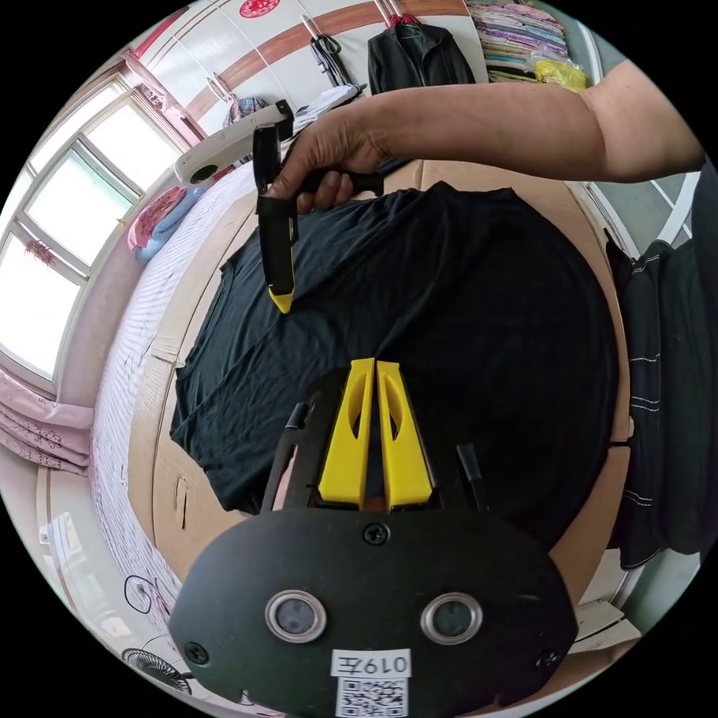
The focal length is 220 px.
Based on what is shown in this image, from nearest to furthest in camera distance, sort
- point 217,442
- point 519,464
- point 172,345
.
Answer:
point 519,464
point 217,442
point 172,345

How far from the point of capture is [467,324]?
0.217 meters

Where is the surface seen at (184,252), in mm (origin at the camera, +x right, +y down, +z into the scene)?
(-926, -557, 880)

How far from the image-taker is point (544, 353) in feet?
0.583

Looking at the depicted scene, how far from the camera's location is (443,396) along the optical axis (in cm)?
20.4

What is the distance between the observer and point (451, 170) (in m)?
0.319

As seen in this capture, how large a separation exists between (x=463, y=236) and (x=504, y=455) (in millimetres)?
262

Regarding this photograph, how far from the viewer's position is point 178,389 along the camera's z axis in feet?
1.273

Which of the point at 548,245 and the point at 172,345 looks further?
the point at 172,345

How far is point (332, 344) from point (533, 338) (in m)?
0.226

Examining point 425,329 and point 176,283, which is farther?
point 176,283

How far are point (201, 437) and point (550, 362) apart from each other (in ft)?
1.666

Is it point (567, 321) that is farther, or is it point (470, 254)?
point (470, 254)

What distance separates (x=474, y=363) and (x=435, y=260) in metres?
0.138

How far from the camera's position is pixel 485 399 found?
7.41 inches

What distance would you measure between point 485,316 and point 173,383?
2.097 feet

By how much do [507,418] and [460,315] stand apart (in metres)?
0.116

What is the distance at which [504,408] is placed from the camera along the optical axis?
178mm

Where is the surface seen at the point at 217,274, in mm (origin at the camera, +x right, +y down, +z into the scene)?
(-387, -229, 514)

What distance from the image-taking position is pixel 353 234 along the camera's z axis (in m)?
0.330

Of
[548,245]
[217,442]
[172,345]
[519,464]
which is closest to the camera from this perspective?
[519,464]

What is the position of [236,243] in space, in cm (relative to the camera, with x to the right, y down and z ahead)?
(-36.0, -33.3, 54.2)

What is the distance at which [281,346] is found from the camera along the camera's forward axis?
0.297m
